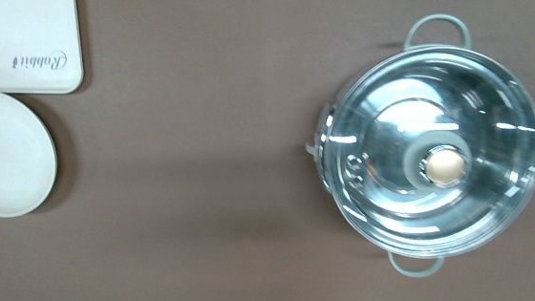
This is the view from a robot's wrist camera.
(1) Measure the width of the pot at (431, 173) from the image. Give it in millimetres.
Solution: The real width of the pot at (431, 173) is roughly 248 mm.
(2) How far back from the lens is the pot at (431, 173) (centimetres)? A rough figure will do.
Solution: Looking through the camera, the pot at (431, 173) is about 37 cm away.
